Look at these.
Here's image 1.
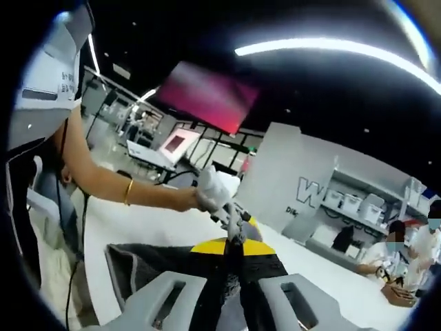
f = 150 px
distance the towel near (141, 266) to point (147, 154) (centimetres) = 66
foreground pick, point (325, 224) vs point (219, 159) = point (325, 224)
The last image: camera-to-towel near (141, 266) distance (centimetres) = 18
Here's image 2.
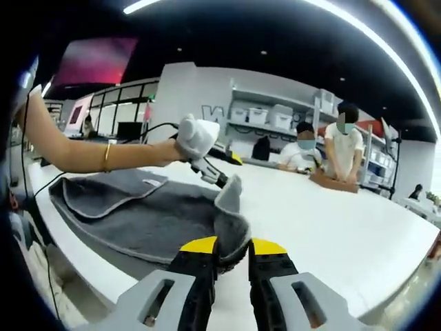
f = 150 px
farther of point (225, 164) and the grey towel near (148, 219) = point (225, 164)
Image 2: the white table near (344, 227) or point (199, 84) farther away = point (199, 84)
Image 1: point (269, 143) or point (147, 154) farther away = point (269, 143)
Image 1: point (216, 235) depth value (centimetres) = 54
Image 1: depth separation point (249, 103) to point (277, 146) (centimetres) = 216
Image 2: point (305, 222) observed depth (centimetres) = 30
